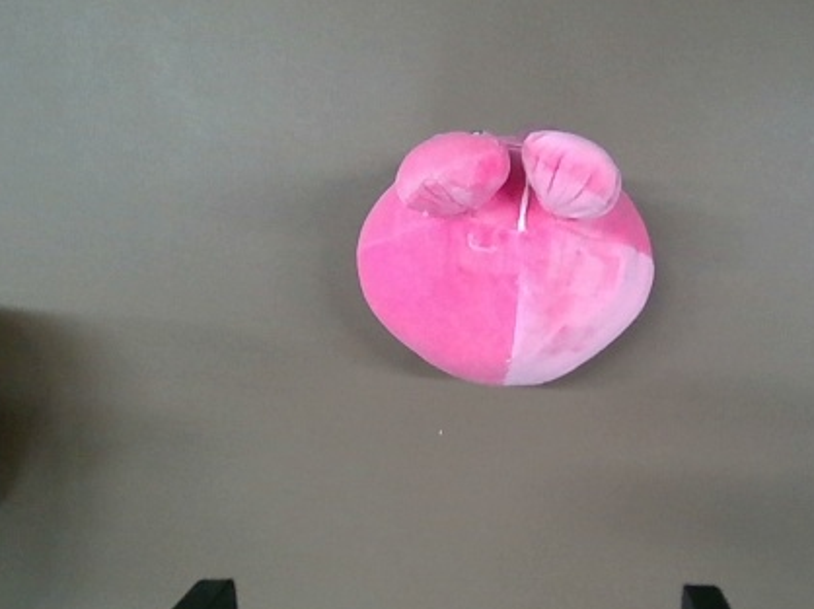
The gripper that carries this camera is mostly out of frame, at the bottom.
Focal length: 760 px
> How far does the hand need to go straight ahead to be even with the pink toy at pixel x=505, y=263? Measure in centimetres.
around 25.6 centimetres
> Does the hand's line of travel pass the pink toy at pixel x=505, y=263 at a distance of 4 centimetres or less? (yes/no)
no
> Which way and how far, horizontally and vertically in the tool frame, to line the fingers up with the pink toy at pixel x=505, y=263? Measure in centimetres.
right 0.7 centimetres, up 6.7 centimetres
